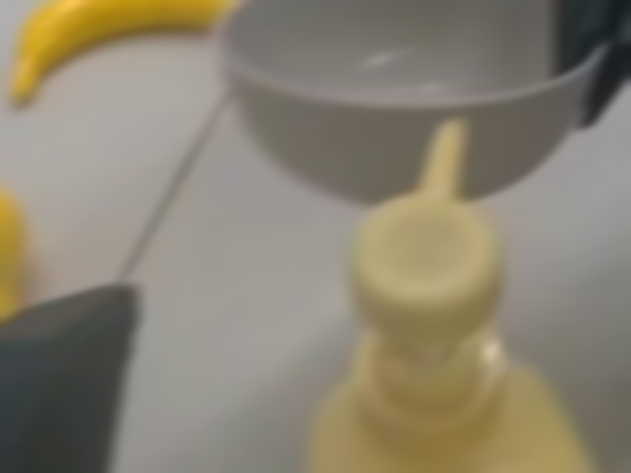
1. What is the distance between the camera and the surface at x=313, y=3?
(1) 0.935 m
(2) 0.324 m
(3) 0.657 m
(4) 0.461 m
(2)
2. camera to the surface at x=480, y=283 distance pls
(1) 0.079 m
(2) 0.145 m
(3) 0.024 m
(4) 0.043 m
(2)
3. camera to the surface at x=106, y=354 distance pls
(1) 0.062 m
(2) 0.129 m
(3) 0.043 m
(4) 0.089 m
(4)
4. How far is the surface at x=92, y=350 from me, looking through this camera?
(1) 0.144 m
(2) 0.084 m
(2)
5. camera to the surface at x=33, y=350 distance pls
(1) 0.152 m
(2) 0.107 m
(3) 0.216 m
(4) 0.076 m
(4)
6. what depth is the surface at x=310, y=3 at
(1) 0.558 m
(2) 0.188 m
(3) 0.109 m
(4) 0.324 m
(4)
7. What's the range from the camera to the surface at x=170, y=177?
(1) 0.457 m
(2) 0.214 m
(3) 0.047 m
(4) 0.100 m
(1)
